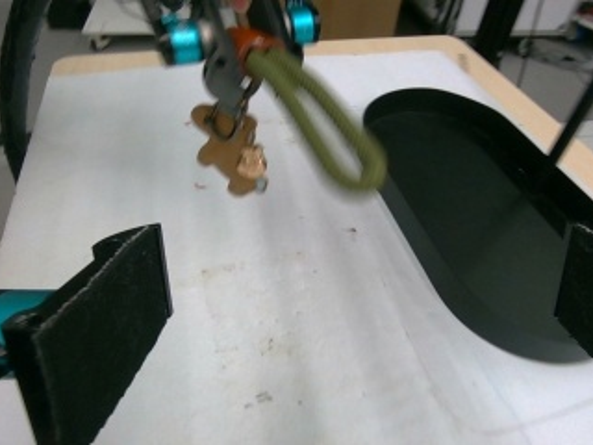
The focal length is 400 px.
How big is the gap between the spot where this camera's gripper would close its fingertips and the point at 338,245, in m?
0.20

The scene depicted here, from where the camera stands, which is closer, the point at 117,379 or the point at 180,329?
the point at 117,379

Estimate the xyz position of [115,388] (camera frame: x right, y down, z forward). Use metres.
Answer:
(-0.031, 0.028, 0.070)

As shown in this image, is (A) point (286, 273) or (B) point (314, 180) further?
(B) point (314, 180)

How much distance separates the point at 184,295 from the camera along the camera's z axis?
0.908 feet

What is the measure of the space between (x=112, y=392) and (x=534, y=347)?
0.825ft

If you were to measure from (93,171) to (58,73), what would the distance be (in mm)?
200

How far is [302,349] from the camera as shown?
9.95 inches

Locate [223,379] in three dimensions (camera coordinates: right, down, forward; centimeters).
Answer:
(-4.3, 9.2, 23.9)

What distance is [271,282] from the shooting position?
28.6cm

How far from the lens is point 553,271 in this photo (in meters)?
0.30

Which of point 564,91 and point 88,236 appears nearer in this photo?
point 88,236

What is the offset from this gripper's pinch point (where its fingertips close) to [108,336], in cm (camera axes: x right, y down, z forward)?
(-4.5, 1.2, -4.4)

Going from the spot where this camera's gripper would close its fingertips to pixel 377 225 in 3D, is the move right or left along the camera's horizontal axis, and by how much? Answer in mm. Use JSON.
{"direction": "right", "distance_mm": 52}

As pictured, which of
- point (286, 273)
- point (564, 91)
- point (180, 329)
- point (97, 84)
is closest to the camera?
point (180, 329)

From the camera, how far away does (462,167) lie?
1.250ft

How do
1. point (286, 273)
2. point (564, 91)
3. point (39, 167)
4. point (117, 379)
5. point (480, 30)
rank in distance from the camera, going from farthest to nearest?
point (564, 91) → point (480, 30) → point (39, 167) → point (286, 273) → point (117, 379)

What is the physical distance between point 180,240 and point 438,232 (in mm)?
203

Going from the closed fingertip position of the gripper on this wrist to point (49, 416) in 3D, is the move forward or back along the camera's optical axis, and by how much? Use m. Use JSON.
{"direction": "back", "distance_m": 0.058}

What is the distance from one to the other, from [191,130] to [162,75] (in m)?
0.13

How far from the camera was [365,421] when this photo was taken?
224mm

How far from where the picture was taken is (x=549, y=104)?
1.81 metres

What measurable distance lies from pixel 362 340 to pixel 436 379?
0.165 feet

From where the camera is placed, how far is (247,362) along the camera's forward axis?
0.25 metres

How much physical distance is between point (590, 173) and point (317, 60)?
34.9 cm

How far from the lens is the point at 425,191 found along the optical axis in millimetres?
355

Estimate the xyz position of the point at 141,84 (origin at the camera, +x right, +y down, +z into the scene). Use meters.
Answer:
(-0.177, -0.159, 0.470)
